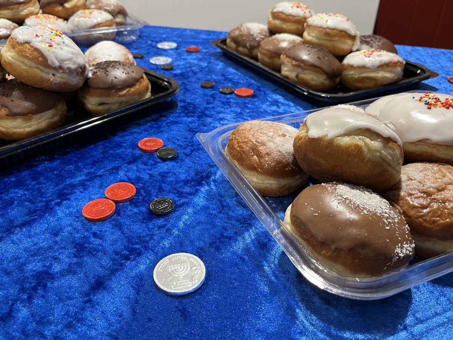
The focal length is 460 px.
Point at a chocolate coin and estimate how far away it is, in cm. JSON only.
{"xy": [179, 274], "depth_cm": 35.1}
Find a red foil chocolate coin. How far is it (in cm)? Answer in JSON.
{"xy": [99, 210], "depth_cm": 40.8}
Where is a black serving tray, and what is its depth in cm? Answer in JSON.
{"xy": [339, 90], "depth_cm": 63.9}
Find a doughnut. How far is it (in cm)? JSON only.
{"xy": [349, 230], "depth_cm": 31.8}
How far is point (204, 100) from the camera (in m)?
0.634
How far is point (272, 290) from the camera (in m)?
0.342
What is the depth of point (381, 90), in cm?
60.5
